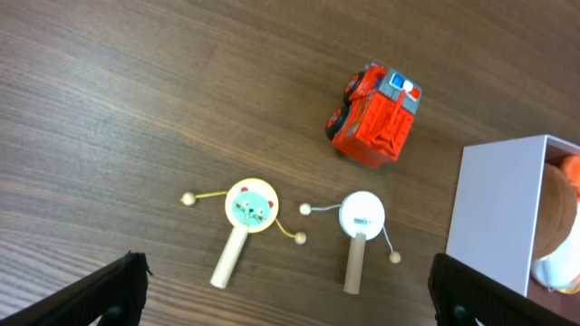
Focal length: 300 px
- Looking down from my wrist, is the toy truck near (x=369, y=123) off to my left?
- no
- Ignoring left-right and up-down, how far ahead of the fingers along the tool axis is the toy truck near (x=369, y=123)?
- 16.6cm
